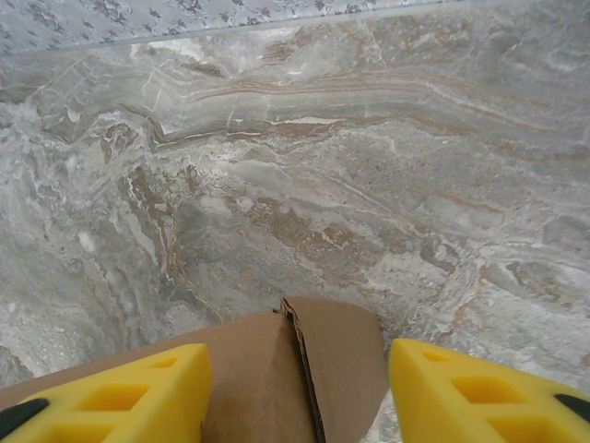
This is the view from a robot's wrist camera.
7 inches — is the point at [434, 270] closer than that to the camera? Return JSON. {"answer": false}
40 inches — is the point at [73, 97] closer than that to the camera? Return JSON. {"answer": true}
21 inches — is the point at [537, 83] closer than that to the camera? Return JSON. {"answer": true}
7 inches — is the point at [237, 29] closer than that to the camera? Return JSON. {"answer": false}
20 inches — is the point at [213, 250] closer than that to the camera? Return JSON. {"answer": true}
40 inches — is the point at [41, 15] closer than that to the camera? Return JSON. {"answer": true}
